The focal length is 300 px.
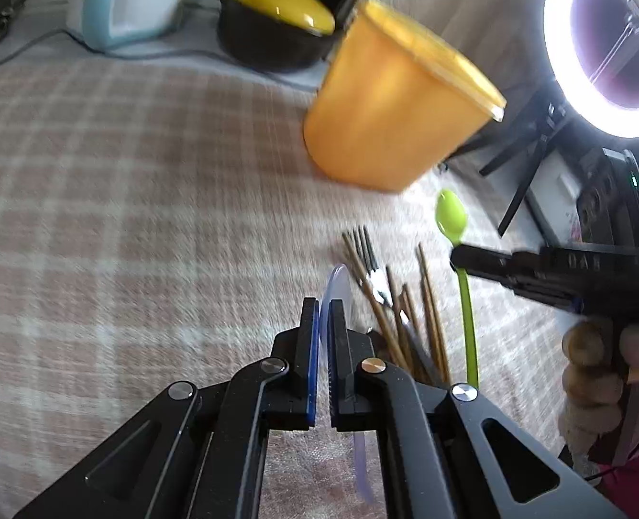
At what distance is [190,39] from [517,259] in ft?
1.37

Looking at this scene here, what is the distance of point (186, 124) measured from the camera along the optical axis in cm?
20.9

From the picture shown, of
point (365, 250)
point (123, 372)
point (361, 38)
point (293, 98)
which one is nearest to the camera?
point (123, 372)

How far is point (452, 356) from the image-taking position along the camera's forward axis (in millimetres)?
228

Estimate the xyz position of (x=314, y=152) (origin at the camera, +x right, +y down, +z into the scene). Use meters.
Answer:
(-0.004, -0.093, 0.246)

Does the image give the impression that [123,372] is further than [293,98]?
No

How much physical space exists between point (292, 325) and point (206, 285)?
0.188ft

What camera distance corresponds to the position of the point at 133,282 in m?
0.14

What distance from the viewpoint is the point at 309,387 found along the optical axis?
0.07 m

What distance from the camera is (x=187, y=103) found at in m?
0.22

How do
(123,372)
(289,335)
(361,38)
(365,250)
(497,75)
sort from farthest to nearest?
1. (497,75)
2. (365,250)
3. (361,38)
4. (123,372)
5. (289,335)

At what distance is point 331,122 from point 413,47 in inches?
3.74

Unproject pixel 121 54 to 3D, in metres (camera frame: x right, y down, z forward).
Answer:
(-0.219, -0.217, 0.207)

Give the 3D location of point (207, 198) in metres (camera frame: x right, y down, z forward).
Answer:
(-0.077, -0.041, 0.190)

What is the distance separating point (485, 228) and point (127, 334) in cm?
41.3

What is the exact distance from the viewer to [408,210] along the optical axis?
0.949 ft

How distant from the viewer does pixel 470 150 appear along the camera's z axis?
358 millimetres

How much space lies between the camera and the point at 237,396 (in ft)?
0.22

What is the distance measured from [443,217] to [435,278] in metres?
0.08

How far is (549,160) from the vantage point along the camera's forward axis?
18.74 inches

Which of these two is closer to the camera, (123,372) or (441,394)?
(441,394)

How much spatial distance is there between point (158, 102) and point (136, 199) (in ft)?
0.36

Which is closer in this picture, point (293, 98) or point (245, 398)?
point (245, 398)
